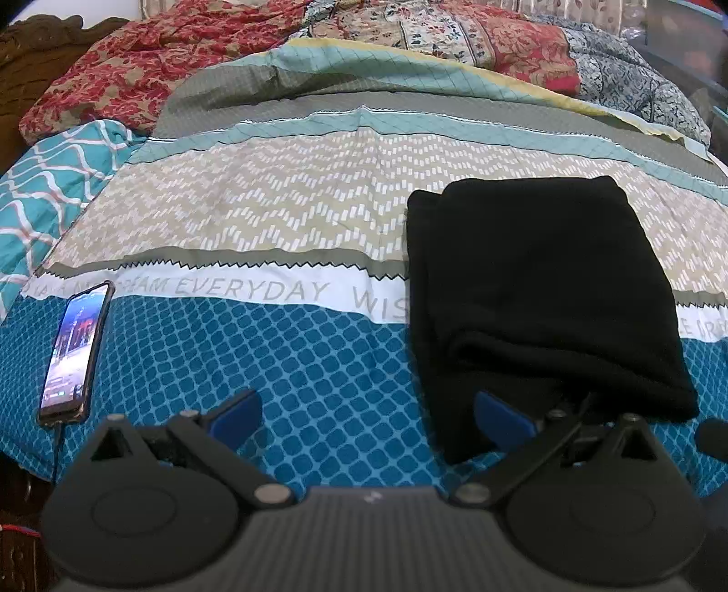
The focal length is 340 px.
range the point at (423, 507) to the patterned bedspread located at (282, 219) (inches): 11.7
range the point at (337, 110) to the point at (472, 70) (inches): 10.6
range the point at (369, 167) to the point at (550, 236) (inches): 8.8
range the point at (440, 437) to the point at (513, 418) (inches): 2.9
